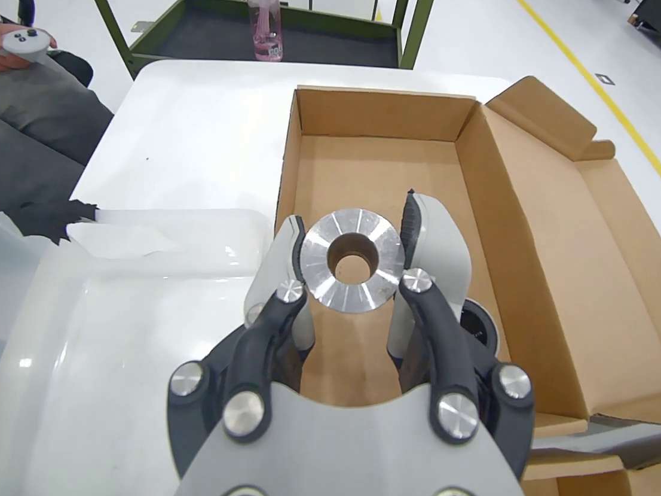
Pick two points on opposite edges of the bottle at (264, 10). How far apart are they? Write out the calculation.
Actual size ≈ 7.6 cm
Edge pixels: (249, 12), (280, 9)
Apparent size = sqrt((280 - 249)^2 + (12 - 9)^2) = 31 px
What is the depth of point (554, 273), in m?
0.229
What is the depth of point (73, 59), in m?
0.599
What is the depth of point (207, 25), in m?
0.819
